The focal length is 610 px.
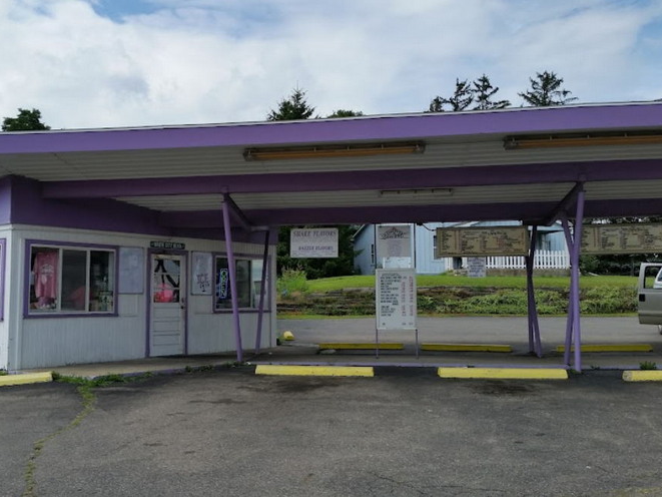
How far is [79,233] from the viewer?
11.1m

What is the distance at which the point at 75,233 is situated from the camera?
1105 cm

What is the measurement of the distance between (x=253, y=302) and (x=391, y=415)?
8.21m

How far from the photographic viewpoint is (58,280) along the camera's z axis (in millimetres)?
10871

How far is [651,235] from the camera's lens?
35.7 ft

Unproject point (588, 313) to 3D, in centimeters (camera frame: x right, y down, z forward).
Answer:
(1056, 265, 2487)

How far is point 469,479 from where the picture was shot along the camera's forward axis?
15.2 ft

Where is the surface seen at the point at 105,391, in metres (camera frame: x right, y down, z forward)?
(-3.15, 1.99, 8.47)

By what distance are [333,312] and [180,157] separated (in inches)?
692

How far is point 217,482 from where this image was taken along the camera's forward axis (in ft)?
15.2

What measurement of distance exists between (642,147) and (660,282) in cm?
808

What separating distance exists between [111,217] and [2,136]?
301 cm

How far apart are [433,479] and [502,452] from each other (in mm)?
989

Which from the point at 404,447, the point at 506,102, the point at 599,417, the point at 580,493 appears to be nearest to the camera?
the point at 580,493

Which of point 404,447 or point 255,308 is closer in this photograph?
point 404,447

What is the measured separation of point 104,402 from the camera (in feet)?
25.3

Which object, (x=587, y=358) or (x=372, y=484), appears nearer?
(x=372, y=484)

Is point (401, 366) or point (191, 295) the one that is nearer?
point (401, 366)

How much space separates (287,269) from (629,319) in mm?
17863

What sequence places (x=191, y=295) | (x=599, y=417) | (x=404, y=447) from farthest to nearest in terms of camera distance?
(x=191, y=295), (x=599, y=417), (x=404, y=447)

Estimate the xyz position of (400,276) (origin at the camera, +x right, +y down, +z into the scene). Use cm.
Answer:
(132, 52, 1155)

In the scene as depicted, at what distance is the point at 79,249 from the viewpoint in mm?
11160

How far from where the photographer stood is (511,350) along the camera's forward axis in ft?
45.1
